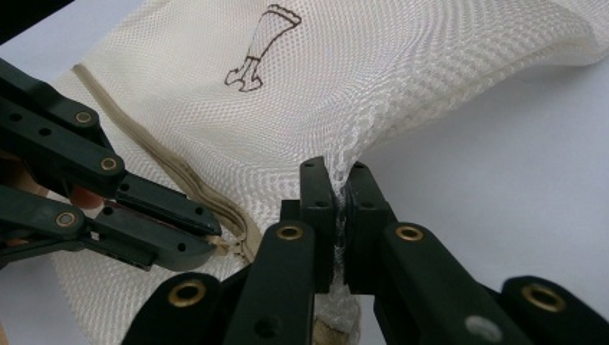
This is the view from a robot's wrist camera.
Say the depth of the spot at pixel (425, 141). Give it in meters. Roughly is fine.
About 0.19 meters
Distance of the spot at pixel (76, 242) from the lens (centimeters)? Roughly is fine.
About 11 centimeters
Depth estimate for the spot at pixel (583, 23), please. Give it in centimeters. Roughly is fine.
About 15 centimeters
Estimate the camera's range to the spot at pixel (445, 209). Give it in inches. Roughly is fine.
About 6 inches
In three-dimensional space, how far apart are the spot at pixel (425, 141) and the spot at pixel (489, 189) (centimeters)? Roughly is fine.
About 4 centimeters
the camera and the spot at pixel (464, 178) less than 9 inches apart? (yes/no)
Yes
